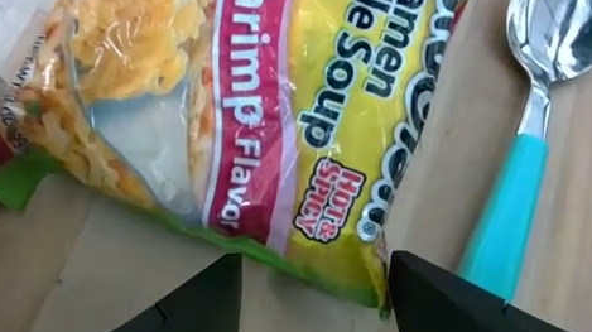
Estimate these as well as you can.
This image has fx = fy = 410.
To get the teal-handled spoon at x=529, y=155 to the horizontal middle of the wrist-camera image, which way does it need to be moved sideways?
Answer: Left
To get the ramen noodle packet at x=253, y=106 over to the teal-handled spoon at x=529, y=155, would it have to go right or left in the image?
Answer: Right
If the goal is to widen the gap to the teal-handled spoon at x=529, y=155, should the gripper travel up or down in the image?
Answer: Down
